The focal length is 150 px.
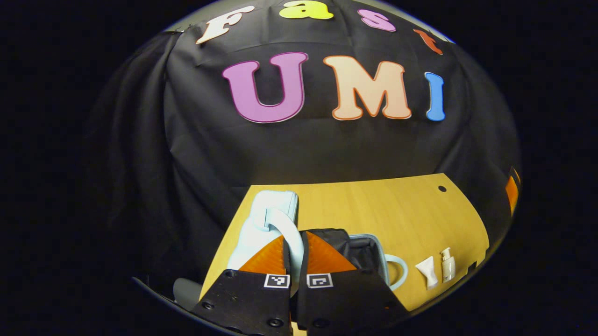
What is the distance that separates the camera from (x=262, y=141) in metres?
0.578

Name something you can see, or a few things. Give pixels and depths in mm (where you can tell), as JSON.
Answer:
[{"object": "table", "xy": [397, 209], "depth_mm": 446}, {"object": "small white pump bottle", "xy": [447, 264]}, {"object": "white tube", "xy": [428, 272]}, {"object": "suitcase lid", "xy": [262, 223], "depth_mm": 138}]

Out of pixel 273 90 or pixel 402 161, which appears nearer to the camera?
pixel 273 90

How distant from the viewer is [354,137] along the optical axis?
1.763 ft

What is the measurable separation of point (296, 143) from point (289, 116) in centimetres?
12.3

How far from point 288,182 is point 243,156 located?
24.9 cm

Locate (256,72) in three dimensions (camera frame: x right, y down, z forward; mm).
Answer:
(-146, -390, 401)

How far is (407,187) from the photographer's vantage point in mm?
537

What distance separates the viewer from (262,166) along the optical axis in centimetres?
65.6

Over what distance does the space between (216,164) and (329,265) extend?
736 millimetres

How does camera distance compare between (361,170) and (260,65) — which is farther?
(361,170)

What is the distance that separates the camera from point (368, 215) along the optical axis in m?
0.456

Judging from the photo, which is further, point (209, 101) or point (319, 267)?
point (209, 101)

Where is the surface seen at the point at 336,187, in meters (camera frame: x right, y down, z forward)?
(0.167, 0.084, 0.628)

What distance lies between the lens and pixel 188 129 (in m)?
0.546

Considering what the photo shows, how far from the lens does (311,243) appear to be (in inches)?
4.38

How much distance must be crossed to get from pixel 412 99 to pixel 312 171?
1.871ft

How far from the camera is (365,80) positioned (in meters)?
0.392
